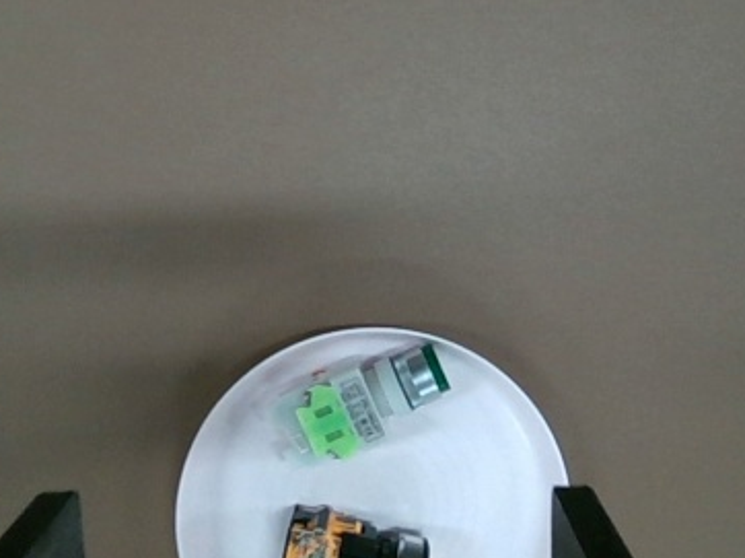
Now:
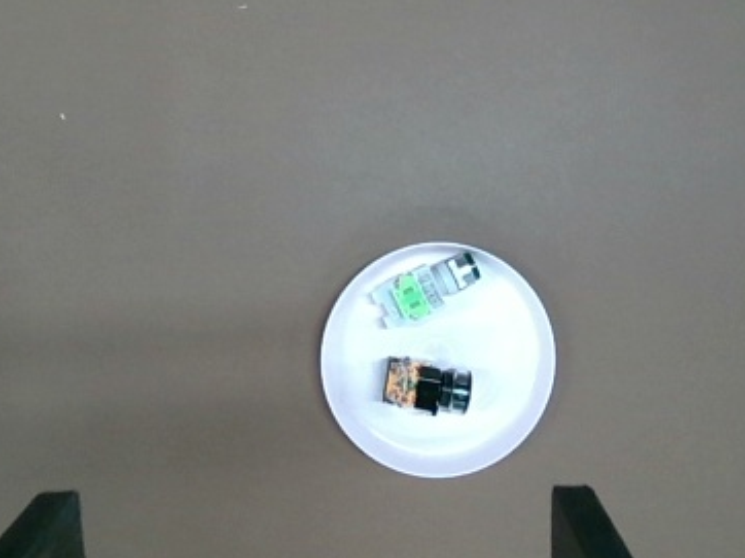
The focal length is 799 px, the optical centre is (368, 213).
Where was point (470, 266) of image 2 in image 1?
[431, 370]
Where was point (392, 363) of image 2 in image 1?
[296, 524]
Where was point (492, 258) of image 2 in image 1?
[470, 354]
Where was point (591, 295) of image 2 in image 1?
[635, 413]
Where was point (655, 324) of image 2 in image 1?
[737, 462]
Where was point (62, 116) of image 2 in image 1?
out of view
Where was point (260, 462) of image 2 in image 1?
out of view
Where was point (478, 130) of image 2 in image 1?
[457, 134]
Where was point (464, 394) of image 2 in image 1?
out of view
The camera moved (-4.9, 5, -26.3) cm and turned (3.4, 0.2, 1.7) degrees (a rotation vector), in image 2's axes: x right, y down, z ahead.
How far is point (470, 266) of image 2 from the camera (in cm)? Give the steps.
In image 1: (431, 370)
Lens distortion: small
With the camera's turn undone = (431, 370) rotated by (-3.4, -0.2, -1.7) degrees = (434, 418)
Parallax in y = 418 - 266 = 152 px
Pixels from centre = 418 - 213 = 205 px
Depth = (focal length · move down - pixels from centre · move ahead) / parallax = (799 · 5 - 205 · (-26.3)) / 152 = (3995 - (-5391.5)) / 152 = 9386.5 / 152 = 61.8 cm
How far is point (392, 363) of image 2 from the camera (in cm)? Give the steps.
In image 1: (296, 524)
Lens distortion: small
With the camera's turn undone = (296, 524) rotated by (-3.4, -0.2, -1.7) degrees = (302, 582)
Parallax in y = 582 - 363 = 219 px
Pixels from centre = 582 - 213 = 369 px
Depth = (focal length · move down - pixels from centre · move ahead) / parallax = (799 · 5 - 369 · (-26.3)) / 219 = (3995 - (-9704.7)) / 219 = 13699.7 / 219 = 62.6 cm
